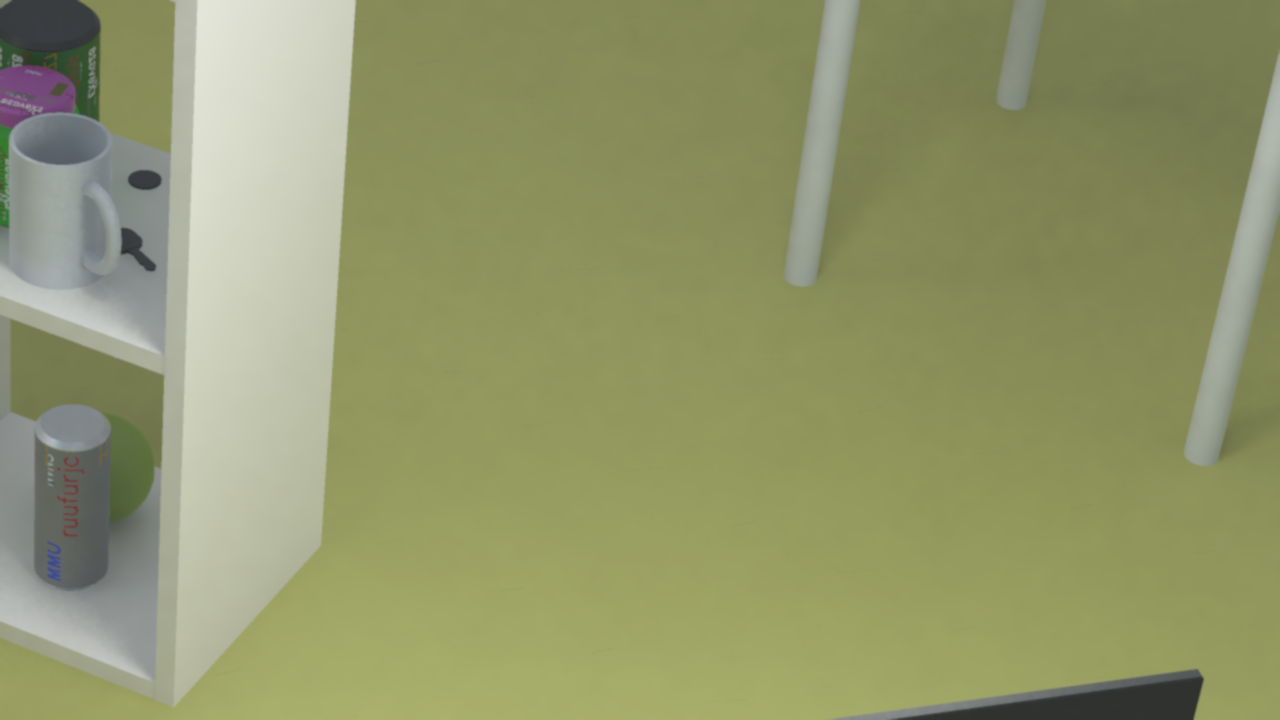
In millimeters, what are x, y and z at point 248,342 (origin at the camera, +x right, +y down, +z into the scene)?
(-265, -12, 2424)

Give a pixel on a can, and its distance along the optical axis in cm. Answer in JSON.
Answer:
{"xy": [71, 496], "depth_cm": 252.4}

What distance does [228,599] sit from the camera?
100.02 inches

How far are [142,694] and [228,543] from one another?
0.12 meters

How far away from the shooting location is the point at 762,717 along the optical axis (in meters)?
2.57

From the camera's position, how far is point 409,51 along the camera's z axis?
3267 millimetres

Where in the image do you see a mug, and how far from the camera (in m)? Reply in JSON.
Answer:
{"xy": [61, 202], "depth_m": 2.352}

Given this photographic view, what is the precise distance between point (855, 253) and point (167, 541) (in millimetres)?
844

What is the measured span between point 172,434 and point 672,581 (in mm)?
468

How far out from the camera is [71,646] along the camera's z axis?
2530 millimetres

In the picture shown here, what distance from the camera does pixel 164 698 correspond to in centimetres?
251.1

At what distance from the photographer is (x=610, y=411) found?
2.85 metres

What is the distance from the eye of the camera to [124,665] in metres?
2.52

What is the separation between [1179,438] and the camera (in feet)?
9.51

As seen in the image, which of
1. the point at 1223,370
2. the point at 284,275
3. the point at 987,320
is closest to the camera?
the point at 284,275

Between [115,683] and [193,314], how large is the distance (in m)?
0.34

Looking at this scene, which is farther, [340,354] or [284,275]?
[340,354]

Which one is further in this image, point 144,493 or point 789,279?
point 789,279

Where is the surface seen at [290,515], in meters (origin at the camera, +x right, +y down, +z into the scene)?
(-0.254, 0.113, 2.598)
